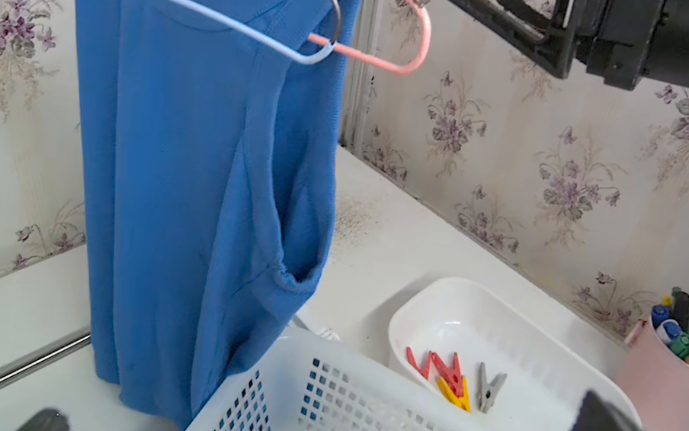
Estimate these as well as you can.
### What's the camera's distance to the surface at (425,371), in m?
0.611 m

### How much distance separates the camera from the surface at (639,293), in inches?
29.3 in

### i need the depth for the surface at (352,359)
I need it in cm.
49.6 cm

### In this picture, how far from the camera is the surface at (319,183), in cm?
30.0 cm

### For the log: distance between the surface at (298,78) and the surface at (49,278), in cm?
53.6 cm

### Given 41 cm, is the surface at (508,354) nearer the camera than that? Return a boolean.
False

